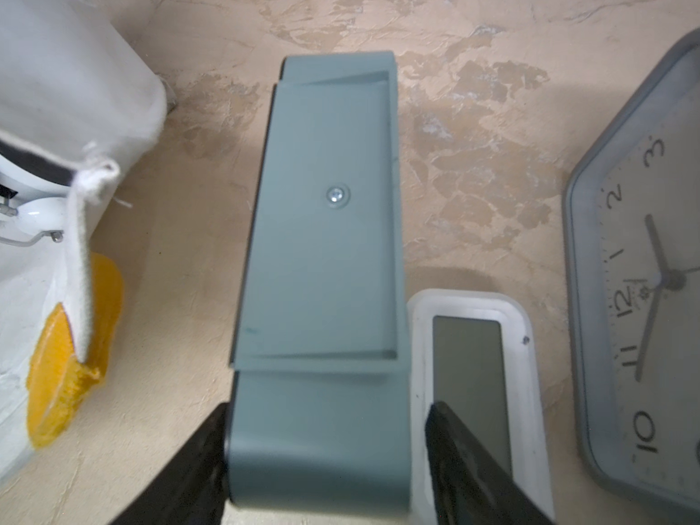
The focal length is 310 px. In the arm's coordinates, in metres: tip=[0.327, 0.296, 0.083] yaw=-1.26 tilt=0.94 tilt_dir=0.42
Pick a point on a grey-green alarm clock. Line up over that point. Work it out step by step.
Grey-green alarm clock: at (666, 200)
Spot straight below the gripper: (333, 425)
Offset right in the picture: about 0.122 m
Offset up in the picture: about 0.068 m
Picture right, in the arm's axes = (cos(yaw), sin(yaw)) = (cos(-1.26), sin(-1.26)) = (0.306, -0.952)
Picture up, in the arm's axes = (-sin(yaw), cos(yaw)) = (0.952, 0.306)
Move = offset right * picture right + offset up * picture up = 0.122 * (0.306, -0.952) + 0.068 * (0.952, 0.306) = (0.102, -0.095) m
Target = tip + move = (0.327, 0.296) + (0.102, -0.095) = (0.429, 0.201) m
Length of the move = sqrt(0.102^2 + (-0.095)^2) = 0.139 m
Already lined up (within 0.02 m)? 0.139 >= 0.02, so no
